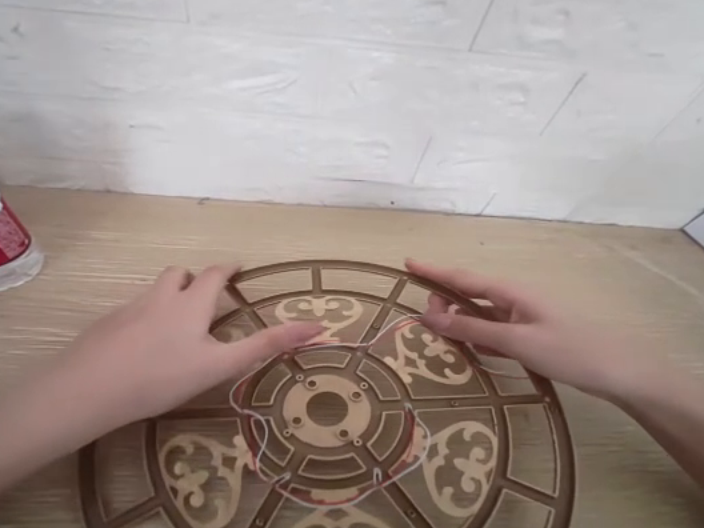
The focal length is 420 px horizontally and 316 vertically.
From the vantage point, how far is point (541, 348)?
0.234 metres

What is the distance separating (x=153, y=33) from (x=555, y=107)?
1.061ft

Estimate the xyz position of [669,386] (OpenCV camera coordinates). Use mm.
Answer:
(149, 76, 216)

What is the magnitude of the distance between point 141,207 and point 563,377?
38.8 cm

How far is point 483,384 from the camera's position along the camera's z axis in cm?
26.1

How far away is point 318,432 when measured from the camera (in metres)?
0.235

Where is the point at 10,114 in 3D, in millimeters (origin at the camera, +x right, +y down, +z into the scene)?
(-287, -167, 322)

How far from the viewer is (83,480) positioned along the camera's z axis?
0.207 metres

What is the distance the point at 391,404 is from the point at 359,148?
11.04 inches

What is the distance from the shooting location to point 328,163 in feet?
1.298

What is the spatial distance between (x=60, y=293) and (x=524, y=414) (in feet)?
1.137

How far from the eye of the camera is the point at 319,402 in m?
0.246

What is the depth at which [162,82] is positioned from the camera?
0.308 m

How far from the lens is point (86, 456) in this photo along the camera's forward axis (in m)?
0.213

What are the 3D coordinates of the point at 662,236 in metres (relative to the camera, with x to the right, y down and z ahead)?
(0.343, -0.043, 0.499)

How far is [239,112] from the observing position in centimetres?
33.7

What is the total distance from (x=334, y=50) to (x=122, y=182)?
0.259m

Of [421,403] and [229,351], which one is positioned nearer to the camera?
[229,351]

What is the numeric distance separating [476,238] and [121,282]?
334 millimetres
